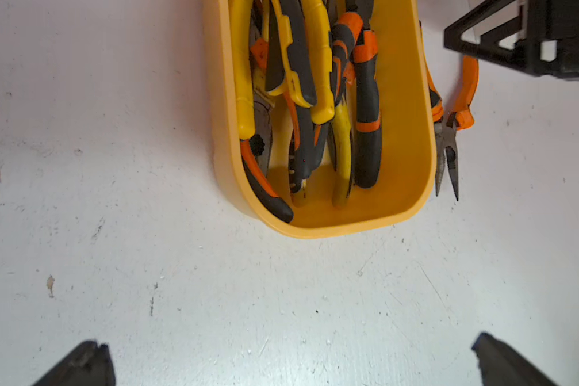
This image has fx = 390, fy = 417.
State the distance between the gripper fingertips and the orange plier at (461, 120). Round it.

34 cm

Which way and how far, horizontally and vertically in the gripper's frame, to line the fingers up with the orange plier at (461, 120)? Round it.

right 17 cm, down 6 cm

